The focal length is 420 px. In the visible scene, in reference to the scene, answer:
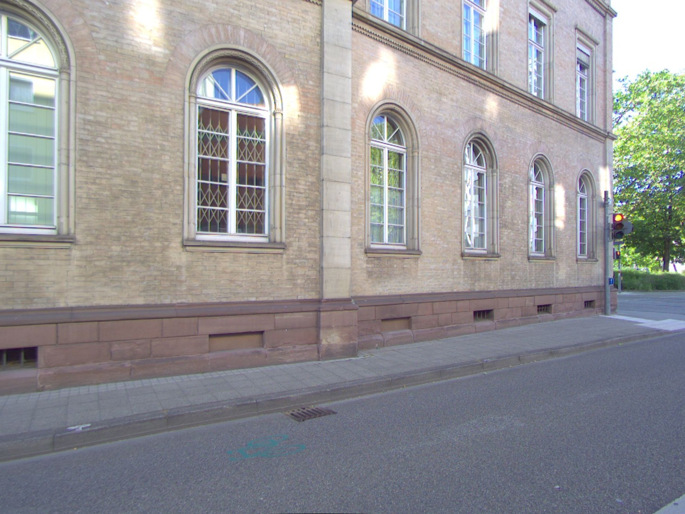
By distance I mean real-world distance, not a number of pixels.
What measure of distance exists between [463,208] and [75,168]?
826cm

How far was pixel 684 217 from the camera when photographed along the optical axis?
33315 mm

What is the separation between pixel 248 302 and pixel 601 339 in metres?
7.80

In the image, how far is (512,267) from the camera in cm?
1128

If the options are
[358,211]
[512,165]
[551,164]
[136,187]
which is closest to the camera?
[136,187]

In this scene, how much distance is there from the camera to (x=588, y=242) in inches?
575

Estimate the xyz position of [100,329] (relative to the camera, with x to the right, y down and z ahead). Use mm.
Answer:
(-3084, 891, 5238)

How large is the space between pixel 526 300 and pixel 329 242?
700cm

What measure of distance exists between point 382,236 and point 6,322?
6.15m

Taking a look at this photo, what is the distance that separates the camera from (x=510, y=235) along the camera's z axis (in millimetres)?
11229

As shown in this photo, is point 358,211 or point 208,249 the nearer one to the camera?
point 208,249

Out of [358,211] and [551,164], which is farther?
[551,164]

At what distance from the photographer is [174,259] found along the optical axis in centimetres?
579

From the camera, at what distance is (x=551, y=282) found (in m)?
12.7

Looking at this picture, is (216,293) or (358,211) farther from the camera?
(358,211)

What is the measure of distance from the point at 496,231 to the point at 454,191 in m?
1.94

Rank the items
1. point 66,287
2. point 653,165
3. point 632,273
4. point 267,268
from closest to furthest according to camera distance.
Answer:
point 66,287 < point 267,268 < point 653,165 < point 632,273

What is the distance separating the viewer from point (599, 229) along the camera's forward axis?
1496cm

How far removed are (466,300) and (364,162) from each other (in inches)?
160

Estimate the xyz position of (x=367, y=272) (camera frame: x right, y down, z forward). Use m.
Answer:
(0.46, 0.27, 7.97)

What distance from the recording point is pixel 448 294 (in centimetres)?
938

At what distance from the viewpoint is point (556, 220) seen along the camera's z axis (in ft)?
42.4

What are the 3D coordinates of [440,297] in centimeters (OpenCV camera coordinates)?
(211, 85, 922)
